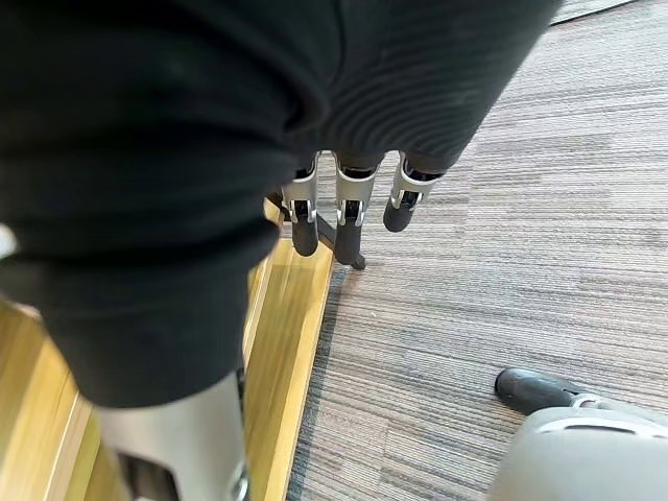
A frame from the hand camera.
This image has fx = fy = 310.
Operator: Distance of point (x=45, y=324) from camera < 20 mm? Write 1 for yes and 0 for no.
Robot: 0
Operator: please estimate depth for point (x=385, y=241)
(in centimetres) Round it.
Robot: 64
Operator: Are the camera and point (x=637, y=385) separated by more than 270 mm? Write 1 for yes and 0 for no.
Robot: 1
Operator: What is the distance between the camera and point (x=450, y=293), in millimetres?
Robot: 555
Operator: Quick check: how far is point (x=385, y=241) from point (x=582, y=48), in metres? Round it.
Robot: 0.50
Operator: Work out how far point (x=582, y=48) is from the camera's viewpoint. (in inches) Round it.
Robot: 22
